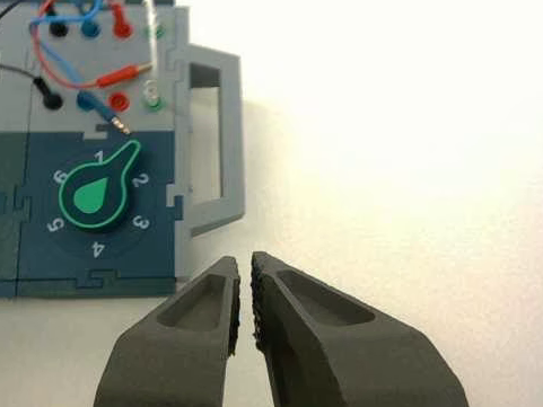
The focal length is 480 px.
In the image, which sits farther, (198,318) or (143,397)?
(198,318)

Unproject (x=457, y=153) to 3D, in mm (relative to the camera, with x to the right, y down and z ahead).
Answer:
(161, -44, 439)

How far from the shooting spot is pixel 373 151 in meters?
0.428

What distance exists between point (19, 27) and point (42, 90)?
2.25 inches

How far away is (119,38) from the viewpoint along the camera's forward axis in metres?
0.334

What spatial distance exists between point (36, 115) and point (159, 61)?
0.309 ft

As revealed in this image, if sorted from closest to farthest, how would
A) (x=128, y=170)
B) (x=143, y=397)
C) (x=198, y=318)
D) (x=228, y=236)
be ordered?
(x=143, y=397) → (x=198, y=318) → (x=128, y=170) → (x=228, y=236)

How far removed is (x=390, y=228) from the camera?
41.7 centimetres

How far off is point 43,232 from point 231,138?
0.462ft

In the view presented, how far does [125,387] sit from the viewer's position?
0.070 meters

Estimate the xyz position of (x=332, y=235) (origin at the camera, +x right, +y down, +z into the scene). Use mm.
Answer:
(49, 26, 407)

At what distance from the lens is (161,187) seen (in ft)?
1.039

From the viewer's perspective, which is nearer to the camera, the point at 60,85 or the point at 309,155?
the point at 60,85

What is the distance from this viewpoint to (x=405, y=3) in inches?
18.31

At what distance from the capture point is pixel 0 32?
1.056ft

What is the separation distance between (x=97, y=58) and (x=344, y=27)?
0.235 m

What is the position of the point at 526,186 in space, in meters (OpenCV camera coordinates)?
(0.221, -0.015, 0.445)

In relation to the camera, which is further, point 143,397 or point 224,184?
point 224,184

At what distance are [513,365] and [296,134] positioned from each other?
0.838ft

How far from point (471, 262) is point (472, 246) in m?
0.013

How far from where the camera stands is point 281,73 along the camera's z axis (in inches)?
16.94

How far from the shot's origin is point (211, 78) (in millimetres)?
350

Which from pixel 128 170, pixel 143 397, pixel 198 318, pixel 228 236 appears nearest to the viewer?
pixel 143 397
